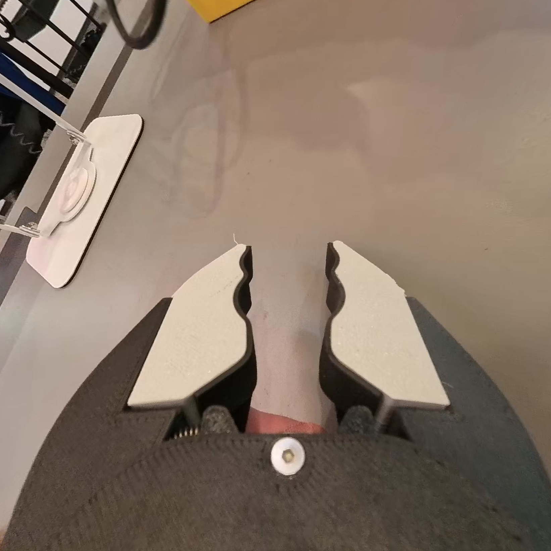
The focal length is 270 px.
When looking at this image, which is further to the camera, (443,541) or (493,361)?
(493,361)

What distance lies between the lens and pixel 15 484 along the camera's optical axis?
0.26 m

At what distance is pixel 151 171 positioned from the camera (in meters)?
0.29

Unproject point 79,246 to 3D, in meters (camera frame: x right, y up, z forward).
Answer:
(-0.223, 0.034, 0.321)

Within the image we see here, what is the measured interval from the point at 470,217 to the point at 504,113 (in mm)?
55

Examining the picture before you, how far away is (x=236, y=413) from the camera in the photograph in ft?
0.52

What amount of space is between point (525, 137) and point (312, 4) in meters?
0.21

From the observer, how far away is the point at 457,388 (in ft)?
0.20

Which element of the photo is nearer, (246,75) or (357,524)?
(357,524)

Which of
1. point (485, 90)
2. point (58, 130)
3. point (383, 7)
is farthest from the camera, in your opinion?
point (58, 130)

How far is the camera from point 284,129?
7.84 inches

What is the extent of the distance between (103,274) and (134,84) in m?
0.28

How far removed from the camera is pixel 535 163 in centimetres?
11.1

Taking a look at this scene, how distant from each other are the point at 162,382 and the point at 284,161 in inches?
6.56

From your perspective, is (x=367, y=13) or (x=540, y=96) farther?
(x=367, y=13)

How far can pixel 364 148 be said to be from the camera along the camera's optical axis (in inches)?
6.27

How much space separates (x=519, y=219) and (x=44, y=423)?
389mm

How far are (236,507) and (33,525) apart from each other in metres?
0.03

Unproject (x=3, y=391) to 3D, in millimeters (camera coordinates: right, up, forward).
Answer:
(-309, -132, 330)

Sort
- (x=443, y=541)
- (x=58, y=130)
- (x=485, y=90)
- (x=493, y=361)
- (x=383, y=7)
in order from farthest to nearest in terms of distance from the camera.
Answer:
(x=58, y=130) > (x=383, y=7) > (x=485, y=90) > (x=493, y=361) > (x=443, y=541)

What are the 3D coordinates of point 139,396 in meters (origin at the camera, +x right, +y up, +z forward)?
(-0.031, -0.028, 0.065)

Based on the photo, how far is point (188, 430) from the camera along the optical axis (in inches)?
2.66

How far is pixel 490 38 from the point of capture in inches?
5.29
